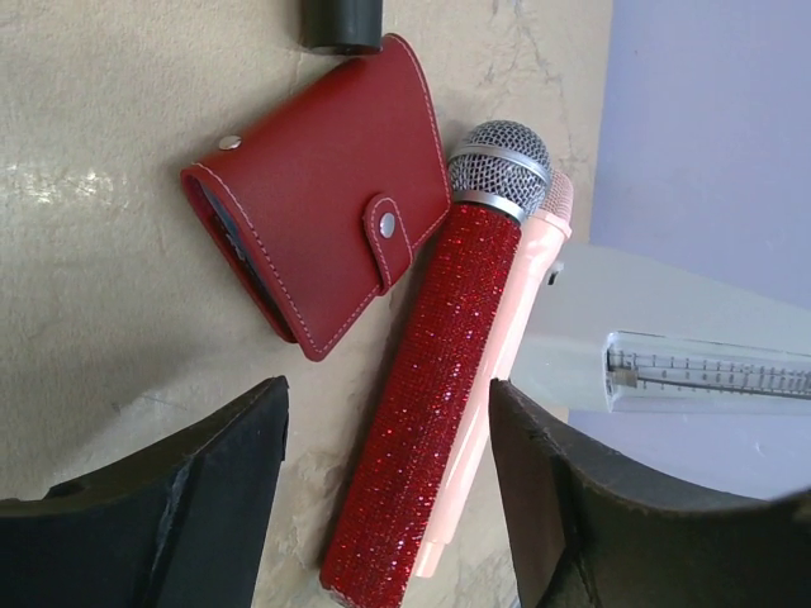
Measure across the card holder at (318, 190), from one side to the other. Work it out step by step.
Physical size ~ 7.7 cm
Opposite edges: (283, 102), (401, 277)
Apparent size = sqrt((401 - 283)**2 + (277 - 102)**2) = 211 px
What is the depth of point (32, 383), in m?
0.120
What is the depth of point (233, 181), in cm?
13.6
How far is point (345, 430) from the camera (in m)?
0.223
